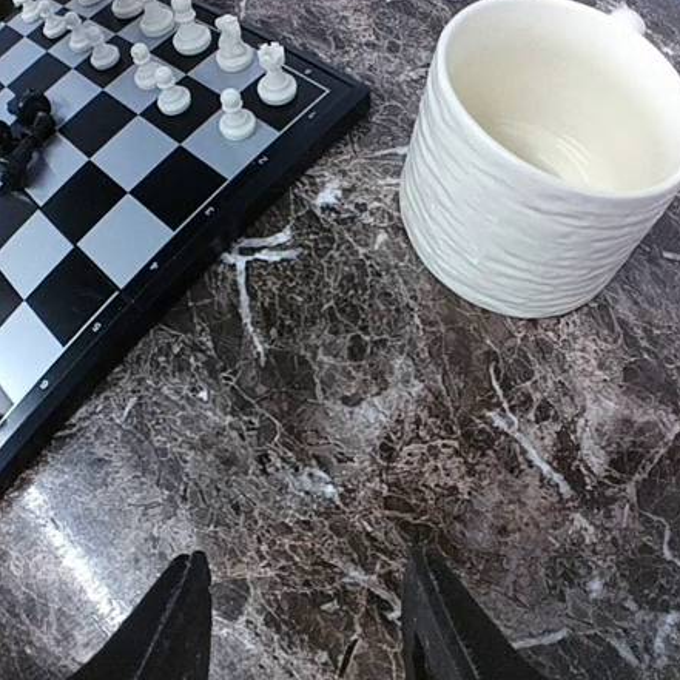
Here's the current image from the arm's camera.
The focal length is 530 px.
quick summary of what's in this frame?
A chessboard with white and black pieces and a textured white mug sit on a dark marble-patterned surface, with two black gripper fingers at the bottom edge.
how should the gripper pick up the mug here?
Grip it gently by the rim or handle and keep it upright, since it looks breakable.
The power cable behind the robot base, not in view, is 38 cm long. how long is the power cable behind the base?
38 cm
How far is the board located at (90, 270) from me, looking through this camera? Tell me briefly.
The board located at (90, 270) is at a depth of 20.6 centimetres.
